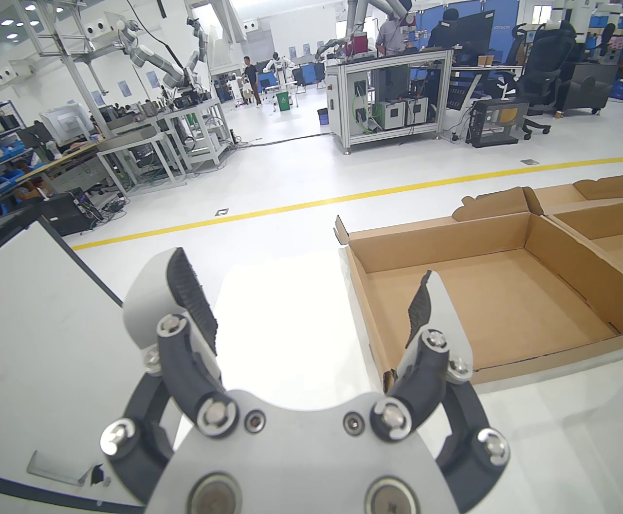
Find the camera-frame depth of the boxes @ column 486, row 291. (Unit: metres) about 0.34 m
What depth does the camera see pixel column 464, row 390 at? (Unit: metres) about 0.08 m
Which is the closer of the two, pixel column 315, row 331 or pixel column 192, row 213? pixel column 315, row 331
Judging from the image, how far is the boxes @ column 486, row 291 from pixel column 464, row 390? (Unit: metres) about 0.34 m
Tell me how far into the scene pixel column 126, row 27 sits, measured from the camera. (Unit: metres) about 2.31 m
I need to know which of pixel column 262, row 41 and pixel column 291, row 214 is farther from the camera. pixel column 262, row 41
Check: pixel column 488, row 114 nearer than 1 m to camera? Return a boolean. false
